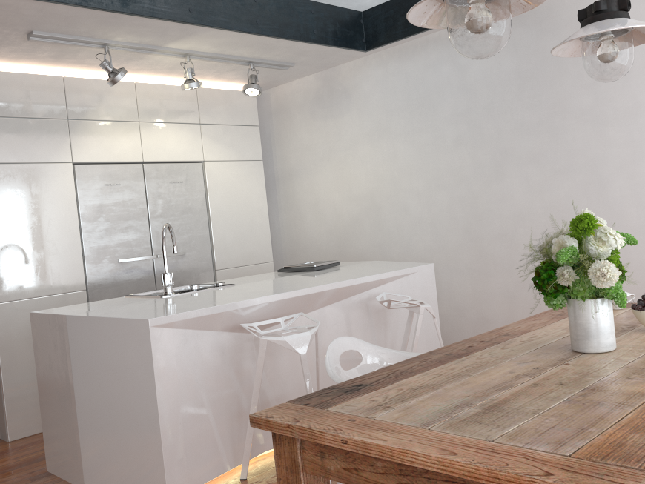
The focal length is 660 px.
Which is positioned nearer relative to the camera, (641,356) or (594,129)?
(641,356)

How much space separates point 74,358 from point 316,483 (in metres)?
1.83

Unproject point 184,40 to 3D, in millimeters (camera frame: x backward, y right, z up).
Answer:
(-4305, -913, 1332)

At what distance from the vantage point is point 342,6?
489 cm

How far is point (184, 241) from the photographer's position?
528 centimetres

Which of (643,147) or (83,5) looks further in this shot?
(643,147)

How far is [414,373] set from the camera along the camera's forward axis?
2.01 m

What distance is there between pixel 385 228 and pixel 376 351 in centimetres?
242

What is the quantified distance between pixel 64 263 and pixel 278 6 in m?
2.32

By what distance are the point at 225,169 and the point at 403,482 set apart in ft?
14.5

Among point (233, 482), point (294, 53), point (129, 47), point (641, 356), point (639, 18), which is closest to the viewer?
point (641, 356)

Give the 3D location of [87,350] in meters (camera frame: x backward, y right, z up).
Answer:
(-3.07, -1.10, -0.51)

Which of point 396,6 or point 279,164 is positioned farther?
point 279,164

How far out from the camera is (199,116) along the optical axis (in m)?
5.43

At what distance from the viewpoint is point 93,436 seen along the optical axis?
10.2 feet

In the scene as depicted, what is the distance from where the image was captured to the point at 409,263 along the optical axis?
444 centimetres

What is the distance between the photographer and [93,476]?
312 centimetres

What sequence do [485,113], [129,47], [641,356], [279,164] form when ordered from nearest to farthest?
[641,356] < [129,47] < [485,113] < [279,164]

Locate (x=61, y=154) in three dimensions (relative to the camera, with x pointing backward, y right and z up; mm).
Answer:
(-4591, -1839, 617)

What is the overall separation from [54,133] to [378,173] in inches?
96.3

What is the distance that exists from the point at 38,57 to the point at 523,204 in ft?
11.1

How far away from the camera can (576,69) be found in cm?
409

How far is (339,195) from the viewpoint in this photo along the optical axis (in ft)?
18.4
